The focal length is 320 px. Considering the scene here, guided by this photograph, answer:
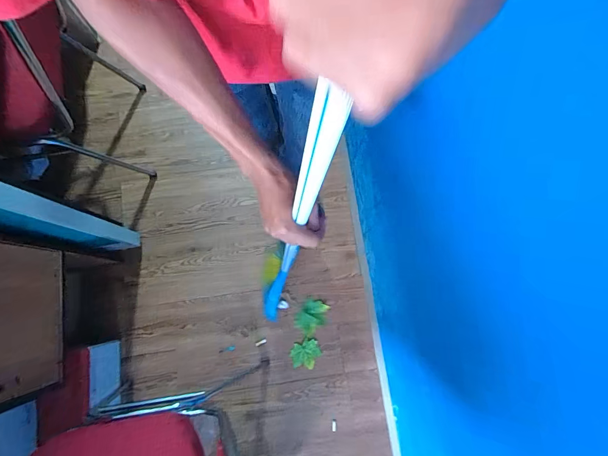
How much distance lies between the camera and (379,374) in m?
1.16

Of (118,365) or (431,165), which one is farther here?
(118,365)

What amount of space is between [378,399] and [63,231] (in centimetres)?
112.9

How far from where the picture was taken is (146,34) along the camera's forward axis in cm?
30.9

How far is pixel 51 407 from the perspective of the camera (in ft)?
3.08

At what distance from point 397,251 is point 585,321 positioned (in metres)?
0.40

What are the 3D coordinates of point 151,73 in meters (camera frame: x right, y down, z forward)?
(-0.156, -0.157, 0.327)

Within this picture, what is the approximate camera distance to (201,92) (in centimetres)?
34.6

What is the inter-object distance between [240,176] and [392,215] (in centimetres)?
70.9

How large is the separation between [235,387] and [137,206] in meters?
0.80

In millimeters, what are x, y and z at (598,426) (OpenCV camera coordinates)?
(382, 258, 415)

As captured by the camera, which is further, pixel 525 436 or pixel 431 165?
pixel 431 165

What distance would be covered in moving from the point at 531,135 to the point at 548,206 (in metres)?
0.11

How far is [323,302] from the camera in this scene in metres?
1.22

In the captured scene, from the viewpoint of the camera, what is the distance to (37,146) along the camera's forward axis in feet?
4.15

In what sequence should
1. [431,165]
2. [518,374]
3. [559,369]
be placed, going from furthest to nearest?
[431,165] → [518,374] → [559,369]

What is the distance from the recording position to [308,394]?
115.4cm

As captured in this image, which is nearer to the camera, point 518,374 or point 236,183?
point 518,374

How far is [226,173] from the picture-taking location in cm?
130.8

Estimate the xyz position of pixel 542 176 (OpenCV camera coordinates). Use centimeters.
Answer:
(36.2, -7.8, 48.7)

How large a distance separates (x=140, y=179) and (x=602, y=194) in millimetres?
1421

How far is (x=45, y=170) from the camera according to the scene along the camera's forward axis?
4.247ft

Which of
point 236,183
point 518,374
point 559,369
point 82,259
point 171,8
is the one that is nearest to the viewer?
point 171,8
